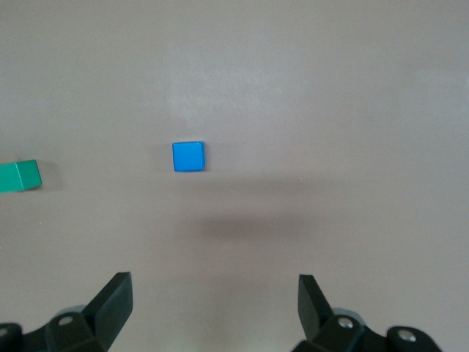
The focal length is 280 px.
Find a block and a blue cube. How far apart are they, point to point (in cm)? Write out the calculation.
Block: pixel (18, 176), depth ≈ 49.0 cm
Blue cube: pixel (187, 153), depth ≈ 48.5 cm
Gap in the image plane ≈ 30.0 cm
Depth gap = 49.0 - 48.5 = 0.5 cm
Distance = √(gap in the image plane² + depth gap²) = √(30.0² + 0.5²) = 30.0 cm
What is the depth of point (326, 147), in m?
0.532
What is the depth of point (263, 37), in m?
0.498
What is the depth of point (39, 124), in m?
0.523
